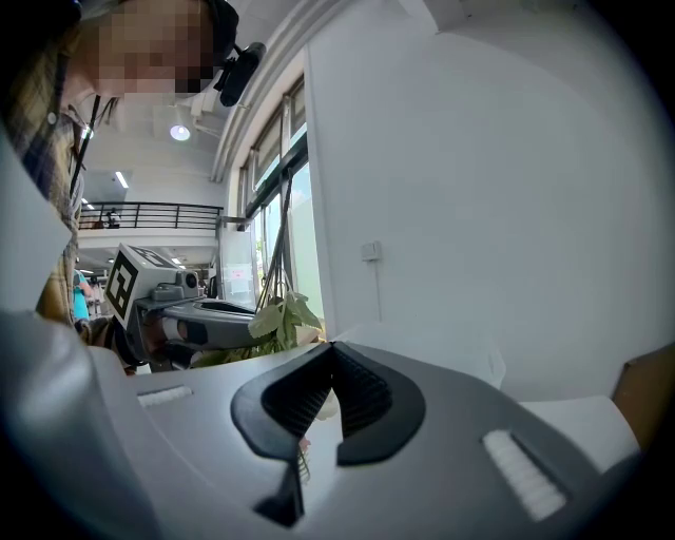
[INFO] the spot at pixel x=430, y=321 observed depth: 0.55 m
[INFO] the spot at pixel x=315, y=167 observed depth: 0.98 m
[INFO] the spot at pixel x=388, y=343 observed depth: 0.68 m
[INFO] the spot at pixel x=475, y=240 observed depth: 0.43 m
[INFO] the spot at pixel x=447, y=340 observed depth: 0.50 m
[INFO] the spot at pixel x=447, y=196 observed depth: 0.48 m
